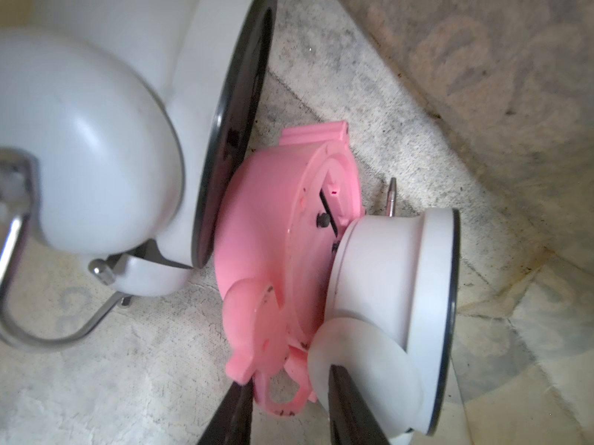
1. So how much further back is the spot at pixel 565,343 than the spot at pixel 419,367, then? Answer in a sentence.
The difference in camera distance, the spot at pixel 565,343 minus the spot at pixel 419,367, is 5 cm.
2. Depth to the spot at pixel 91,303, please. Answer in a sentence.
The distance from the camera to the spot at pixel 91,303 is 13 cm.
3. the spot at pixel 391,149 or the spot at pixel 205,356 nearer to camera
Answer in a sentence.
For the spot at pixel 391,149 versus the spot at pixel 205,356, closer to the camera is the spot at pixel 205,356.
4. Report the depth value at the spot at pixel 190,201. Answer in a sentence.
In camera coordinates, the spot at pixel 190,201 has a depth of 7 cm.
